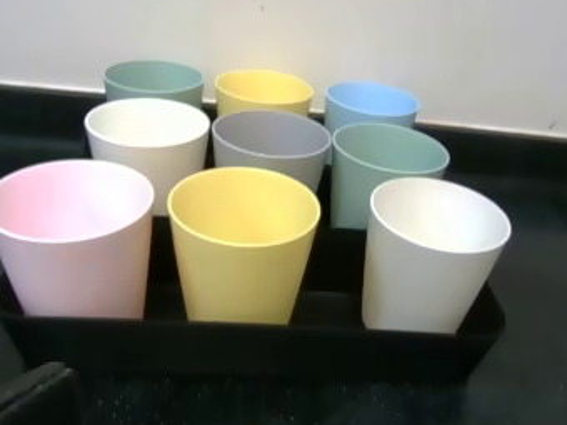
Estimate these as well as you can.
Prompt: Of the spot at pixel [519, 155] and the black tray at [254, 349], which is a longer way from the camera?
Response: The spot at pixel [519, 155].

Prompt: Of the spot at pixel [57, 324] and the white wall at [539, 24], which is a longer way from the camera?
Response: The white wall at [539, 24].

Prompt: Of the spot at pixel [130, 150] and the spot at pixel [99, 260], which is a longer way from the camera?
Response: The spot at pixel [130, 150].

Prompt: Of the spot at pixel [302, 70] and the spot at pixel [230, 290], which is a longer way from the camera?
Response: The spot at pixel [302, 70].

